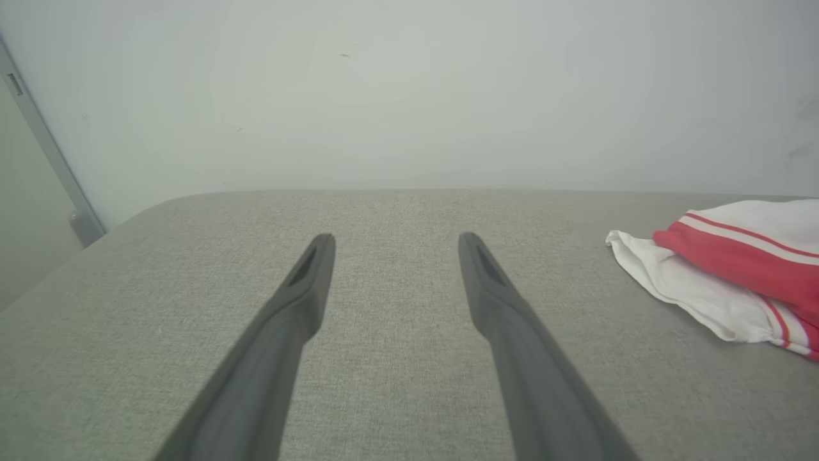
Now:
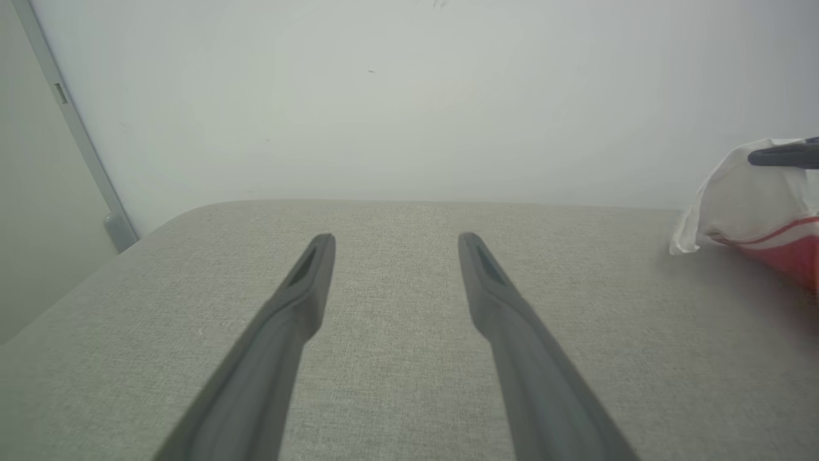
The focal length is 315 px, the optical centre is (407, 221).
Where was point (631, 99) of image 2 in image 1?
[608, 82]
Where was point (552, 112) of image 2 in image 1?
[530, 96]
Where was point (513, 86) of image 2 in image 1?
[490, 69]
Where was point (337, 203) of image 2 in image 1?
[310, 192]
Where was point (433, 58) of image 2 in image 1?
[407, 41]
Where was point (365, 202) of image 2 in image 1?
[339, 191]
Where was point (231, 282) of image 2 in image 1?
[195, 277]
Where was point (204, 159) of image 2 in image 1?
[172, 151]
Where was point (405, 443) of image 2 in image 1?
[373, 438]
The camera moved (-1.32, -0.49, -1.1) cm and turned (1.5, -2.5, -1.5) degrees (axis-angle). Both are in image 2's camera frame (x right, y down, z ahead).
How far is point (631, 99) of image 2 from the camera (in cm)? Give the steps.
Same point in image 1: (608, 82)
Lens distortion: small
Corrected for the turn = (608, 82) rotated by (-1.5, 2.5, 1.5) degrees = (629, 93)
Parallax in y = 93 - 99 = -6 px, too small to triangulate
Estimated depth ≈ 50.9 cm
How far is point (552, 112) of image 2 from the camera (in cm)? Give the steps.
Same point in image 1: (530, 96)
Lens distortion: small
Corrected for the turn = (530, 96) rotated by (-1.5, 2.5, 1.5) degrees = (548, 107)
Parallax in y = 107 - 112 = -5 px, too small to triangulate
Estimated depth ≈ 53.0 cm
